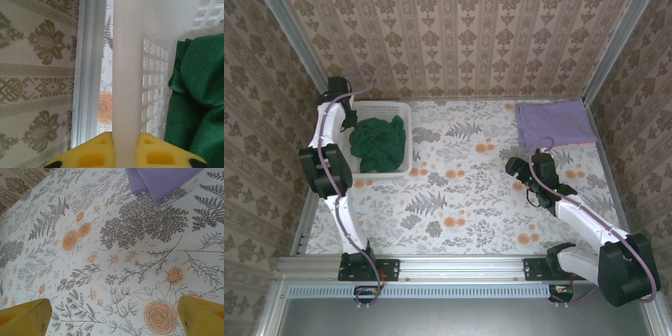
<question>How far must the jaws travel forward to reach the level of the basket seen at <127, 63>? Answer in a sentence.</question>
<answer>Moving straight along its axis, the tool tip reaches the level of the basket seen at <127, 63> after 0.8 centimeters.</answer>
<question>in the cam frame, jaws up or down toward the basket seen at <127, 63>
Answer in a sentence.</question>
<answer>In the gripper's camera frame, the direction toward the basket seen at <127, 63> is up.</answer>
